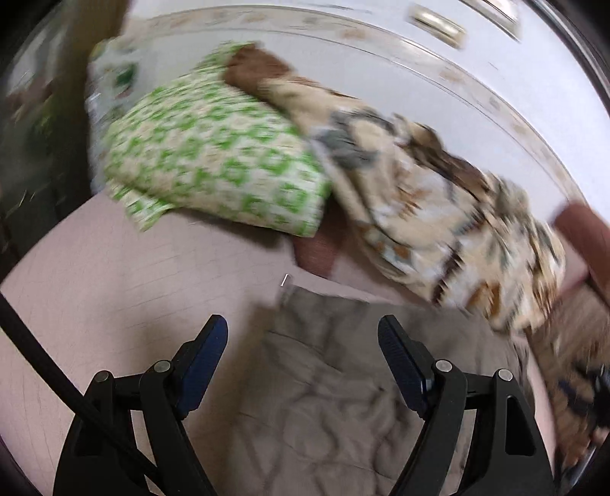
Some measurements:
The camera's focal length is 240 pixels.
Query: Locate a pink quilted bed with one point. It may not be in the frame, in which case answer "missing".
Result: (125, 305)
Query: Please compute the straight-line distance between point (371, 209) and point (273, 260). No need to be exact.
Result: 207mm
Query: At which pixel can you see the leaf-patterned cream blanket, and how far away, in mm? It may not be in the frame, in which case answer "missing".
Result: (439, 206), 432mm
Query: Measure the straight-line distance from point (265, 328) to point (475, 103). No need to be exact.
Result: 815mm
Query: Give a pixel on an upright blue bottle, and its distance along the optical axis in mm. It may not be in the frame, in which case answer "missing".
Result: missing
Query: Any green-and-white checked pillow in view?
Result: yes
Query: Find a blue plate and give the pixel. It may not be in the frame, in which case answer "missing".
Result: missing
